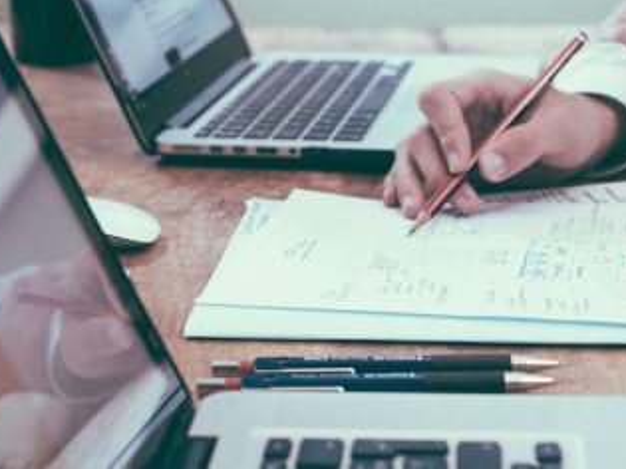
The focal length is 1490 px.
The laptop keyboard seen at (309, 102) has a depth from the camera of 90 cm.
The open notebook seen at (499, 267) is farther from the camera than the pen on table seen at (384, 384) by 9 cm.
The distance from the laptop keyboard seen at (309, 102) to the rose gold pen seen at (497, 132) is 18 cm.
